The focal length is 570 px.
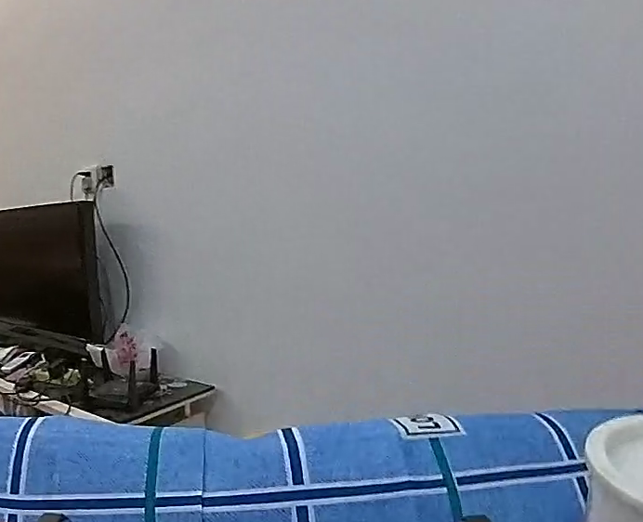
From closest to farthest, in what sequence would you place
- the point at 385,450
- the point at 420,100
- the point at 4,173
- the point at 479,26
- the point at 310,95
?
the point at 385,450, the point at 479,26, the point at 420,100, the point at 310,95, the point at 4,173

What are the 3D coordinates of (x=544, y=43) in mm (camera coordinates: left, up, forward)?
(-463, 465, 1062)

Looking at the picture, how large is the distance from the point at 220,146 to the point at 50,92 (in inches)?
35.80

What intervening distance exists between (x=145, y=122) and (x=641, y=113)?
1350mm

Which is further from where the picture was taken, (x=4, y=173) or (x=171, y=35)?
(x=4, y=173)

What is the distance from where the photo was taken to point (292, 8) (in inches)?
54.10

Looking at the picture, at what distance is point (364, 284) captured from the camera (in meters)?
1.326

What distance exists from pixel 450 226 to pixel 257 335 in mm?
597

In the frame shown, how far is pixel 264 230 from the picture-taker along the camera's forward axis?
4.798 feet

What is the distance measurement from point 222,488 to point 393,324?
3.451 ft

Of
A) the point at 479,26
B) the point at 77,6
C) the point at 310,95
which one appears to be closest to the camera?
the point at 479,26

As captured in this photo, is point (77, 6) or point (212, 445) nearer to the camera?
point (212, 445)

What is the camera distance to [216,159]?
5.021ft

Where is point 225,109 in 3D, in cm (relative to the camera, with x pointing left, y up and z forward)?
(25.0, 41.9, 150.4)

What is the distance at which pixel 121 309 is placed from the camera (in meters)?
1.762

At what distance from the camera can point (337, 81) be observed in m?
1.327

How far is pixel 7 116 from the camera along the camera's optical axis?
211.4 centimetres

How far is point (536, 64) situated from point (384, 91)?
353mm

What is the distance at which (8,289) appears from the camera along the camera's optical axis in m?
1.901

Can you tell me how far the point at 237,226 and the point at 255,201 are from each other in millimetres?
87

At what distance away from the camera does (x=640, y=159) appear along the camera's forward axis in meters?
0.983

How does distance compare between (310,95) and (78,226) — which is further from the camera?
(78,226)

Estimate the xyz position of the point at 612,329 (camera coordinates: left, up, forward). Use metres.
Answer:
(-0.586, -0.112, 1.035)
